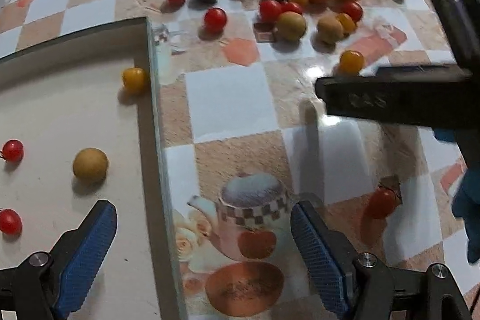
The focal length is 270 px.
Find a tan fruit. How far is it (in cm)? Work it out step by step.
Location: (90, 165)
Endpoints: (90, 147), (90, 182)
Span in the image = 182 - 147 = 35 px
True span: about 2.4 cm
Distance from the camera = focal length * true span / span in the image = 270 * 2.4 / 35 = 18.5 cm
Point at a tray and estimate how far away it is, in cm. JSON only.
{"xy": [156, 112], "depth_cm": 17.7}
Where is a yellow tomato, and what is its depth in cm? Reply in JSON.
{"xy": [134, 79], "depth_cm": 20.3}
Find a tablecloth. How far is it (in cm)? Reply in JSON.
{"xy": [223, 94], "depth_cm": 21.6}
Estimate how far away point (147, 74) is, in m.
0.21
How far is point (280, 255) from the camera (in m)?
0.17
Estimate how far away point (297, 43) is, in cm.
23.0
